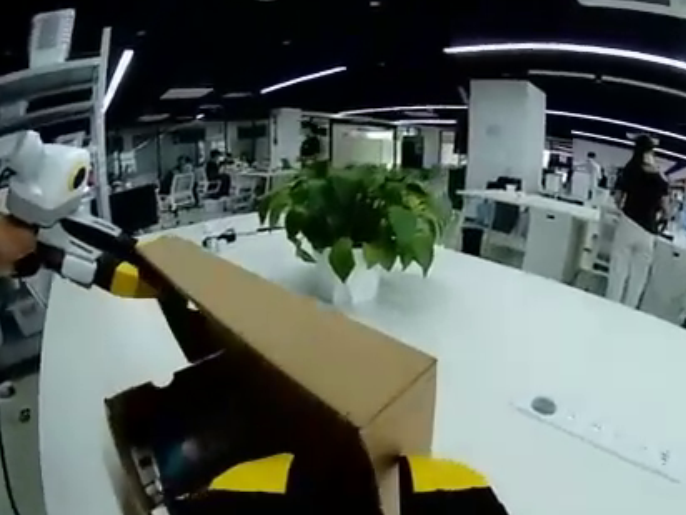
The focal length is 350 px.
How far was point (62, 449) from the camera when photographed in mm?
295

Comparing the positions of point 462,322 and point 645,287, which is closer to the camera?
point 462,322

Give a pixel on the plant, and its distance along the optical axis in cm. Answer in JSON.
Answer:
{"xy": [357, 217], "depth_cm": 63.6}

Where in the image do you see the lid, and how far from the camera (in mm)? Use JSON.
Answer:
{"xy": [297, 325], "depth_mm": 141}

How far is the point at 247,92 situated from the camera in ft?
19.838

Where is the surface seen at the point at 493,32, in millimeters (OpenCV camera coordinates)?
(1722, -2720, 3247)

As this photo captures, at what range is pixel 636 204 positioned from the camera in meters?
1.807

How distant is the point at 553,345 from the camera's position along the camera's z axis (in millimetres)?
555

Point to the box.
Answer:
(215,442)

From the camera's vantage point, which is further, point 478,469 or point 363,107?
point 363,107

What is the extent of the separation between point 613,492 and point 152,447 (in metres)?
0.523

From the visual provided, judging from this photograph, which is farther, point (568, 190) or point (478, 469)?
point (568, 190)

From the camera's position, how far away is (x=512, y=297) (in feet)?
2.513

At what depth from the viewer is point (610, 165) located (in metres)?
4.898

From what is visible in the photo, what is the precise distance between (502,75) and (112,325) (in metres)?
5.970

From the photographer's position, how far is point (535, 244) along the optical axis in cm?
278.6

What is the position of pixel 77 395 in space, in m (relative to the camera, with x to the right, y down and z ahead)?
(-0.420, 0.199, 0.402)

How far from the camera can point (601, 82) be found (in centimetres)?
360.4

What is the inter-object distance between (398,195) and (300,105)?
21.498 feet

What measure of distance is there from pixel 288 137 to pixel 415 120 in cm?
236.5
